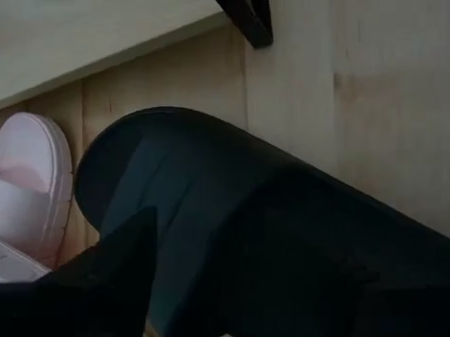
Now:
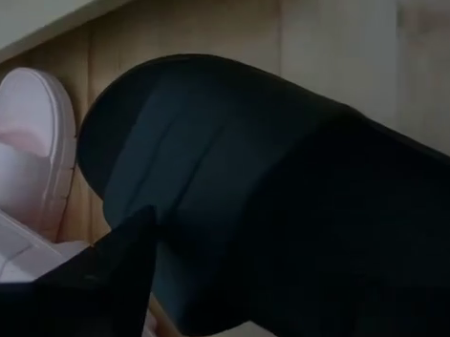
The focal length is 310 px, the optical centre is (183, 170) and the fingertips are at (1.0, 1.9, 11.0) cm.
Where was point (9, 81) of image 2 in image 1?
[9, 124]
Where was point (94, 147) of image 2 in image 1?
[90, 185]
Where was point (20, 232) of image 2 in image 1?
[24, 262]
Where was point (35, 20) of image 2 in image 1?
[37, 77]
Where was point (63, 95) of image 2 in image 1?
[60, 137]
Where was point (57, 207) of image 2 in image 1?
[56, 237]
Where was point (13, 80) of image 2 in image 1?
[14, 123]
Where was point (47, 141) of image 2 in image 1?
[46, 178]
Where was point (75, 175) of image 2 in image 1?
[71, 207]
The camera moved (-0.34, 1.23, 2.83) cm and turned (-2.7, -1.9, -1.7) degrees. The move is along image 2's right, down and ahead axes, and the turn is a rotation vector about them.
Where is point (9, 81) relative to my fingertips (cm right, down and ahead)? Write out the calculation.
In image 1: (9, 124)
Lens distortion: small
Corrected for the turn = (9, 124) rotated by (2.7, 1.9, 1.7) degrees = (23, 105)
Shift in y = 105 - 81 = 24 px
Pixels from centre = 105 - 170 = -65 px
Depth = (focal length * move down - pixels from centre * move ahead) / shift = (310 * 1.23 - (-65) * 2.83) / 24 = (381.3 - (-183.95)) / 24 = 565.25 / 24 = 23.6 cm
Right of the camera ≈ -13.5 cm
Down from the camera ≈ -6.8 cm
Offset = (right, down, depth) - fingertips = (-13.5, -6.8, 23.6) - (1.0, 1.9, 11.0) = (-14.5, -8.7, 12.6) cm
If I closed now, would that point be between the fingertips? no
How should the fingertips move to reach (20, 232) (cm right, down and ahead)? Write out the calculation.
In image 1: (24, 262)
Lens distortion: small
Corrected for the turn = (24, 262) rotated by (2.7, 1.9, 1.7) degrees = (36, 241)
Shift in x = 36 - 20 = 16 px
Pixels from centre = 36 - 183 = -147 px
Depth = (focal length * move right - pixels from centre * move ahead) / shift = (310 * (-0.34) - (-147) * 2.83) / 16 = (-105.4 - (-416.01)) / 16 = 310.61 / 16 = 19.4 cm
Right of the camera = (x - centre x) * depth / focal length = (20 - 183) * 19.4 / 310 = -10.2 cm
Down from the camera = (y - centre y) * depth / focal length = (232 - 170) * 19.4 / 310 = 3.9 cm
Offset = (right, down, depth) - fingertips = (-10.2, 3.9, 19.4) - (1.0, 1.9, 11.0) = (-11.2, 2.0, 8.4) cm
If I closed now, would that point be between the fingertips? no
